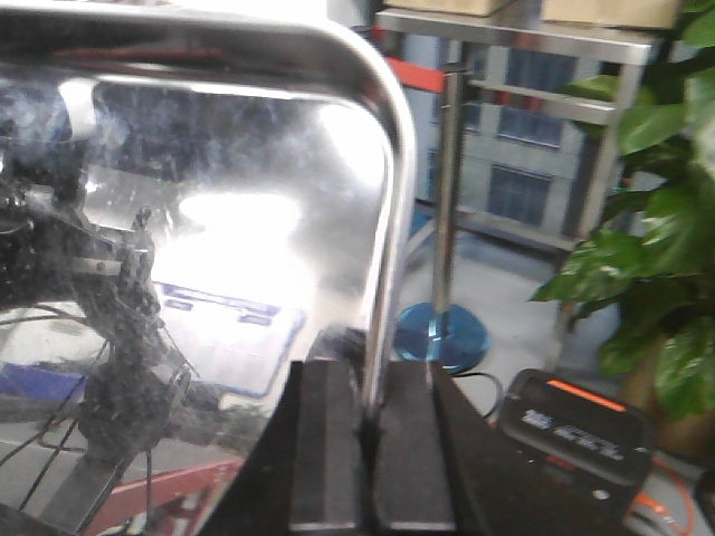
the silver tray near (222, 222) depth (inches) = 7.1
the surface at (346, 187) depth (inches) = 6.5
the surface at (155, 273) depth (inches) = 6.8
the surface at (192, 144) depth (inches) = 7.3
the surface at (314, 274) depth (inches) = 6.4
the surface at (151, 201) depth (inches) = 7.3
